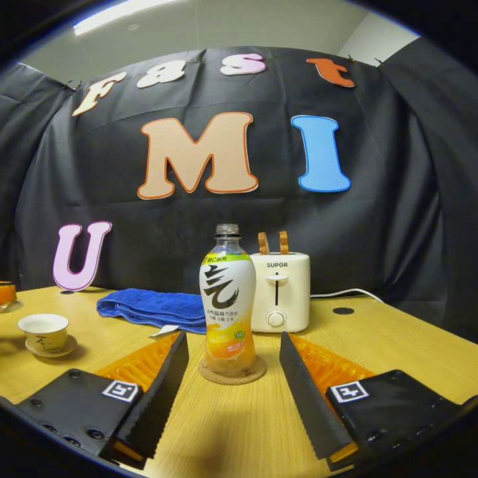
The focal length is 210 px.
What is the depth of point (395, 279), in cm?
58.3
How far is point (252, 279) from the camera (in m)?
0.23
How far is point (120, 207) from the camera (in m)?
0.69
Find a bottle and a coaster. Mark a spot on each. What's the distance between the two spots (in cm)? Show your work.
Bottle: pixel (228, 277), depth ≈ 20.9 cm
Coaster: pixel (255, 372), depth ≈ 24.3 cm
Offset across the image ≈ 16.5 cm
Depth offset = 24.3 − 20.9 = 3.4 cm
Straight-line distance = √(offset across the image² + depth offset²) = √(16.5² + 3.4²) = 16.8 cm
